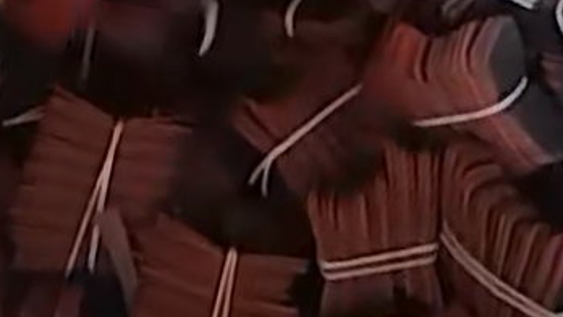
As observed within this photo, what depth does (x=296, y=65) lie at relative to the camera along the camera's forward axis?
0.58 m

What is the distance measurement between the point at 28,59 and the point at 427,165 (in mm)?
211

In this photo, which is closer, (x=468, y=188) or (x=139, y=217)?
(x=468, y=188)

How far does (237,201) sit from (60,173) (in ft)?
0.27

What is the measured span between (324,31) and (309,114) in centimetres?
6.0

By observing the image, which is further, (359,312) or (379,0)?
(379,0)

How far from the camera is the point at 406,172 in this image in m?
0.50

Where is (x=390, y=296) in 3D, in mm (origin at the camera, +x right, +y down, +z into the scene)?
(50, 63, 522)

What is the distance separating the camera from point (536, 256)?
474 mm

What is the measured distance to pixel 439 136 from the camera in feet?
1.73

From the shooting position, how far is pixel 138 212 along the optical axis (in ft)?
1.75

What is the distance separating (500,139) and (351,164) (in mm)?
69

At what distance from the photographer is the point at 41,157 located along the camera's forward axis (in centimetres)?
54.4

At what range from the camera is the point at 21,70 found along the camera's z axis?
580mm

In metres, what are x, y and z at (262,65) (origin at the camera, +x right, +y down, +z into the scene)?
(-0.009, -0.047, 0.576)

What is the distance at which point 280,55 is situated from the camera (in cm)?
57.9

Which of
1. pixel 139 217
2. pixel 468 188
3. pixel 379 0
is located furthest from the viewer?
pixel 379 0

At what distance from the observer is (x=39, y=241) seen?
536mm

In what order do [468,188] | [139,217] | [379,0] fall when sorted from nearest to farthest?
[468,188] → [139,217] → [379,0]

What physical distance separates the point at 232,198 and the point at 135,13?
0.10 metres

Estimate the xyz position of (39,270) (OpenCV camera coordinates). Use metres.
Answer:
(-0.110, 0.051, 0.526)

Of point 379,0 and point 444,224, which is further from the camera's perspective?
point 379,0

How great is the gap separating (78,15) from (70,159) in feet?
0.23
